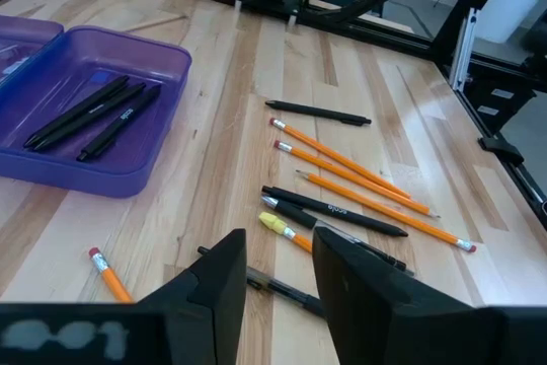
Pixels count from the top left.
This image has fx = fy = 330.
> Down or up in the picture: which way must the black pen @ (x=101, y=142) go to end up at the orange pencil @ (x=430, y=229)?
down
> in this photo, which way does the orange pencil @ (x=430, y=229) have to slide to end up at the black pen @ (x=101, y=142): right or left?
left
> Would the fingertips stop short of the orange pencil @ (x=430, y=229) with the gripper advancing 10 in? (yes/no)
no
